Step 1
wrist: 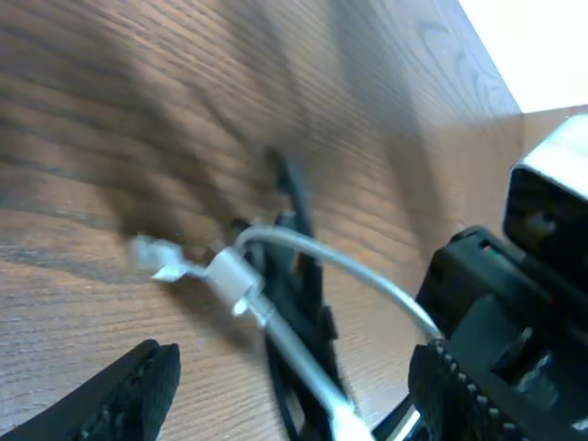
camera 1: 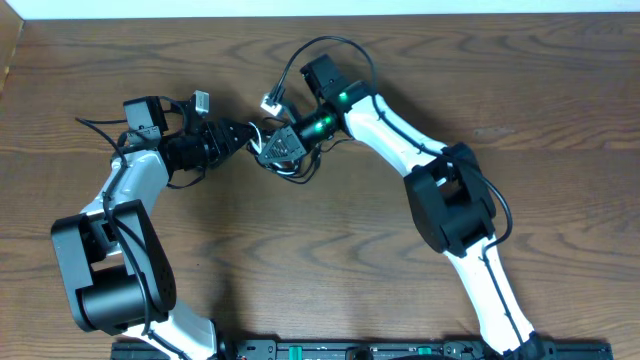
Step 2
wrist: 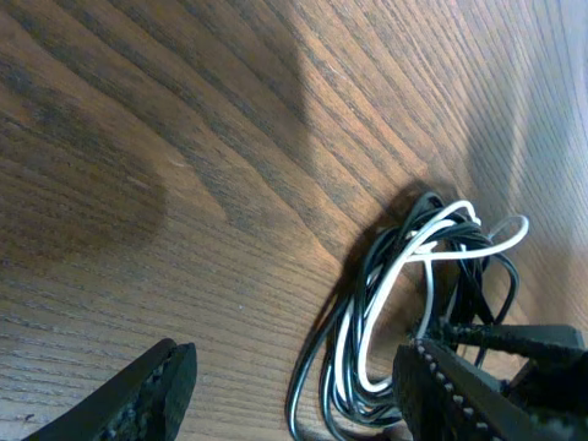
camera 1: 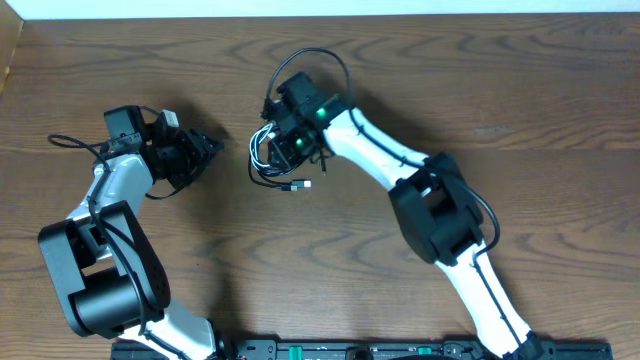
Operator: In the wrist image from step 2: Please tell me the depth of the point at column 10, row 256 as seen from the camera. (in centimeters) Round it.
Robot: Close to 10 cm.
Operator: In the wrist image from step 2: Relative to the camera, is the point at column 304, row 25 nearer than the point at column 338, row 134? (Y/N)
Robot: Y.
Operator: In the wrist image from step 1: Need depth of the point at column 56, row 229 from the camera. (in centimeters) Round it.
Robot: Its depth is about 14 cm.
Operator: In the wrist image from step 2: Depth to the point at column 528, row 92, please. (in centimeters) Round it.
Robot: Estimated at 25 cm.
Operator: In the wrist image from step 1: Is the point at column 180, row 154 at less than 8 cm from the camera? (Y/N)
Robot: N.
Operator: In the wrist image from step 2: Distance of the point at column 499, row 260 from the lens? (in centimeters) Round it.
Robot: Depth: 28 cm.
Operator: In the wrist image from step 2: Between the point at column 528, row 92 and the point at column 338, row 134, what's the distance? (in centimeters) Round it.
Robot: About 17 cm, straight-line.
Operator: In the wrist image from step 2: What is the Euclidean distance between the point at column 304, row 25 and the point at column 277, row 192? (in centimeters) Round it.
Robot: 6 cm
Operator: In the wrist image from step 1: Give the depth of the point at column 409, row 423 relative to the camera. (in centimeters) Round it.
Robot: It's 15 cm away.
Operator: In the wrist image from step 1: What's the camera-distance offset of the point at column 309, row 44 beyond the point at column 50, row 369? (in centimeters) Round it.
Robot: Roughly 12 cm.
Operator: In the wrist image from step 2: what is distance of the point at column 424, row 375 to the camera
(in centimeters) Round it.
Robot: Depth: 8 cm.
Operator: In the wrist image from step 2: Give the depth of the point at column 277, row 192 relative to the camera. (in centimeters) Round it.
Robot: 15 cm, roughly.
